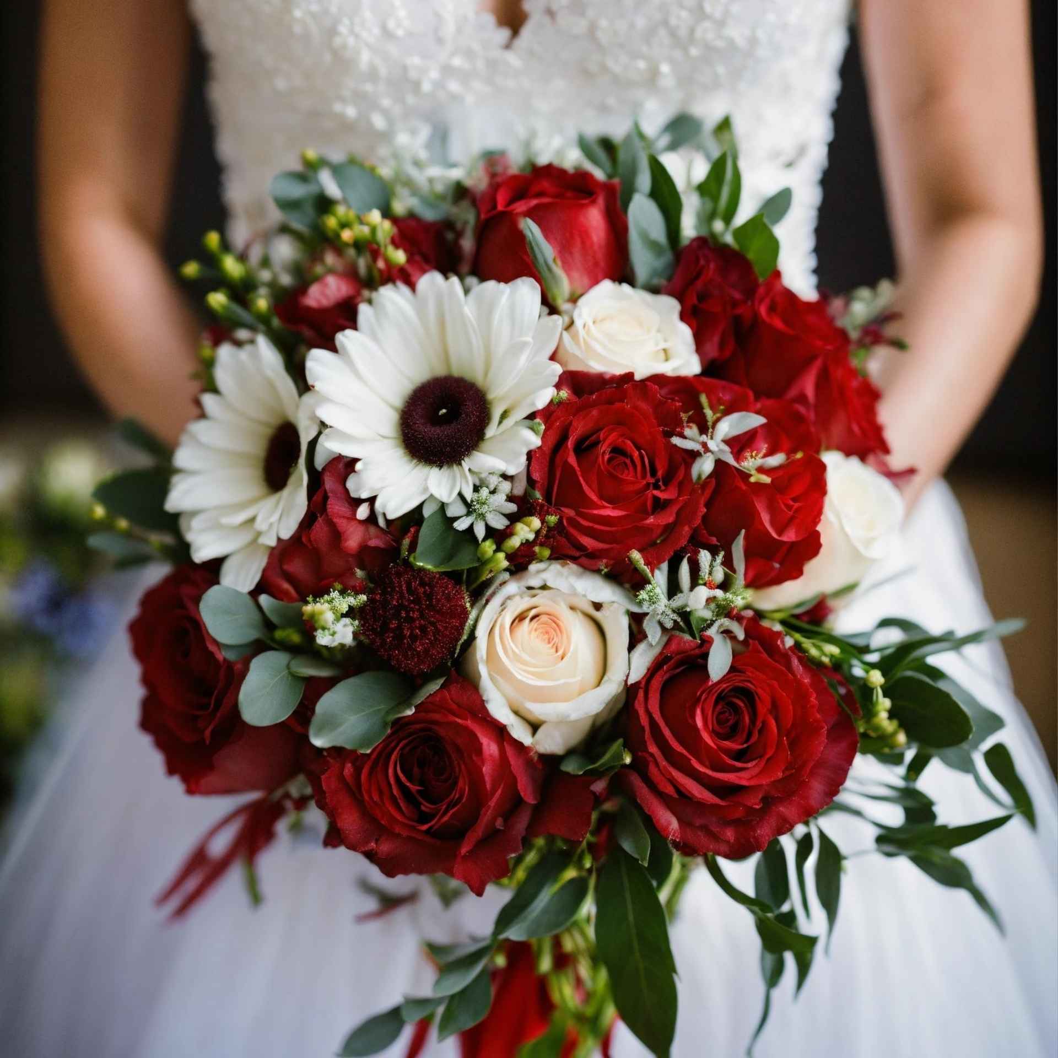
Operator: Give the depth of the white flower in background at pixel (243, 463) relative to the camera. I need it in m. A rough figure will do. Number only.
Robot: 0.53
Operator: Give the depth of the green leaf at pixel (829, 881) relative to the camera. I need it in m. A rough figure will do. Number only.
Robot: 0.51
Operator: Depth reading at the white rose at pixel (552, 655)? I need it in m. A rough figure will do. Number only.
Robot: 0.45
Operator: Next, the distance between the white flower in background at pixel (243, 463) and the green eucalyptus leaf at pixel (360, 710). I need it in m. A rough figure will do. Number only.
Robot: 0.12
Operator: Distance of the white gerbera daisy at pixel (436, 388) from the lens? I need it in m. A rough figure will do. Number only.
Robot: 0.49
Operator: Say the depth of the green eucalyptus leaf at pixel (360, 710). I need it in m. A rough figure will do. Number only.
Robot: 0.46
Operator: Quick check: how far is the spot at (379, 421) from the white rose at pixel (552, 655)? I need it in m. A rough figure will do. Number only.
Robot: 0.11
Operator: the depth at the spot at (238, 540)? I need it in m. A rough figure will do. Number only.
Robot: 0.50
